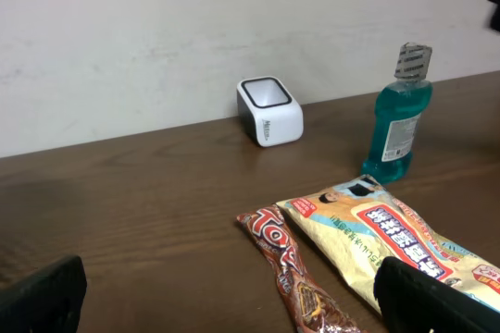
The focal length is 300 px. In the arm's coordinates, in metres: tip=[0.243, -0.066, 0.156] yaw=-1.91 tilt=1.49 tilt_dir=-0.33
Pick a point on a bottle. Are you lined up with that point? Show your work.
Bottle: at (404, 98)
Going straight down, the gripper lands: below the image
Gap right in the image ≈ 0.201 m
Gap up in the image ≈ 0.275 m
Image right, in the arm's axes = (cos(yaw), sin(yaw)) = (cos(-1.91), sin(-1.91)) = (-0.333, -0.943)
Image up, in the arm's axes = (-sin(yaw), cos(yaw)) = (0.943, -0.333)
Move = gap right × image right + gap up × image up = 0.201 × (-0.333, -0.943) + 0.275 × (0.943, -0.333) = (0.192, -0.281) m
Target = tip + move = (0.243, -0.066) + (0.192, -0.281) = (0.435, -0.347) m
Length of the move = √(0.192² + (-0.281)²) = 0.340 m
Lined up (within 0.02 m)? 0.340 ≥ 0.02, so no
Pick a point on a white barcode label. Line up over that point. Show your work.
White barcode label: at (402, 128)
Going straight down, the gripper lands: below the image
Gap right in the image ≈ 0.209 m
Gap up in the image ≈ 0.276 m
Image right, in the arm's axes = (cos(yaw), sin(yaw)) = (cos(-1.91), sin(-1.91)) = (-0.333, -0.943)
Image up, in the arm's axes = (-sin(yaw), cos(yaw)) = (0.943, -0.333)
Move = gap right × image right + gap up × image up = 0.209 × (-0.333, -0.943) + 0.276 × (0.943, -0.333) = (0.191, -0.289) m
Target = tip + move = (0.243, -0.066) + (0.191, -0.289) = (0.434, -0.355) m
Length of the move = √(0.191² + (-0.289)²) = 0.346 m
Already lined up (within 0.02 m)? 0.346 ≥ 0.02, so no
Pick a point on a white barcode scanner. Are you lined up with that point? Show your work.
White barcode scanner: at (269, 110)
Going straight down, the gripper lands: below the image
Gap right in the image ≈ 0.062 m
Gap up in the image ≈ 0.415 m
Image right, in the arm's axes = (cos(yaw), sin(yaw)) = (cos(-1.91), sin(-1.91)) = (-0.333, -0.943)
Image up, in the arm's axes = (-sin(yaw), cos(yaw)) = (0.943, -0.333)
Move = gap right × image right + gap up × image up = 0.062 × (-0.333, -0.943) + 0.415 × (0.943, -0.333) = (0.371, -0.197) m
Target = tip + move = (0.243, -0.066) + (0.371, -0.197) = (0.614, -0.263) m
Length of the move = √(0.371² + (-0.197)²) = 0.420 m
Lined up (within 0.02 m)? 0.420 ≥ 0.02, so no
